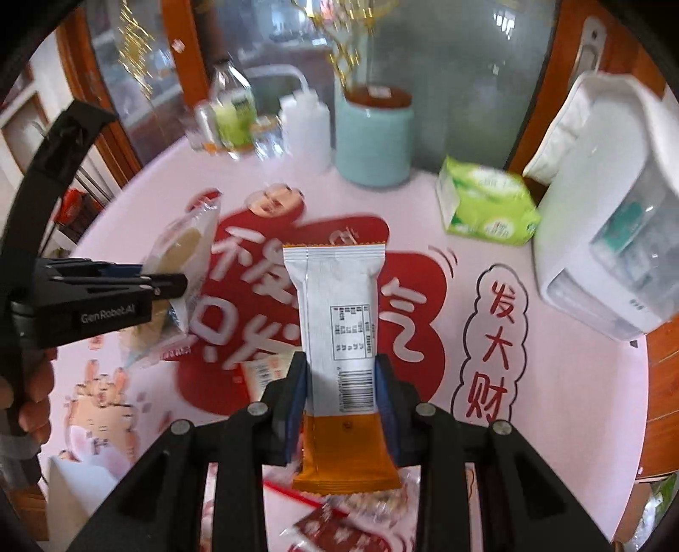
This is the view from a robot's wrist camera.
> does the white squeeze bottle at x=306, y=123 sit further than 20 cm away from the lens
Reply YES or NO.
YES
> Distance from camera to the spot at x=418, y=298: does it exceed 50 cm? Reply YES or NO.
NO
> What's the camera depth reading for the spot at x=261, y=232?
32 cm
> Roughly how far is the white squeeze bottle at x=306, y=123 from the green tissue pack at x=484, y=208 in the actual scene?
27 cm
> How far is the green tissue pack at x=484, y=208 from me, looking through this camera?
27 cm
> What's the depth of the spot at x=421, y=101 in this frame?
31 cm
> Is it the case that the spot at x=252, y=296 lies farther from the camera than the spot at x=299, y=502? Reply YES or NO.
YES
